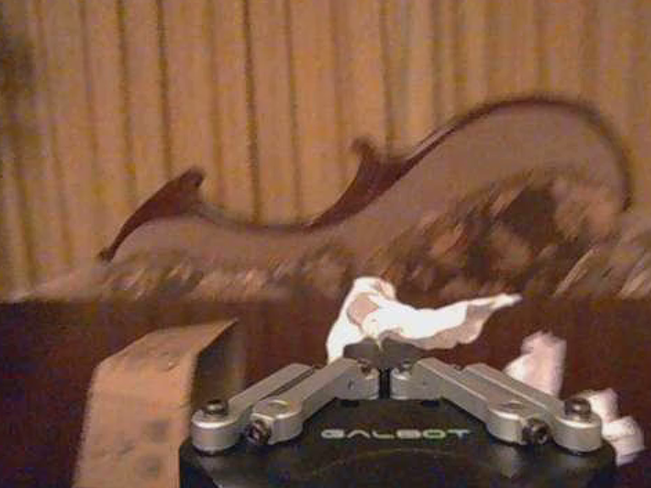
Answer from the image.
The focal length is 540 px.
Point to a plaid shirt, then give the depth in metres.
I don't see a plaid shirt.

Length of the straight line joining the spot at (364, 64) and the spot at (612, 241)? Answer in metres. Tell me briefly.
approx 1.20 meters

Where in the image do you see the box, and how far from the camera (in metres)?
(149, 411), 0.26 meters

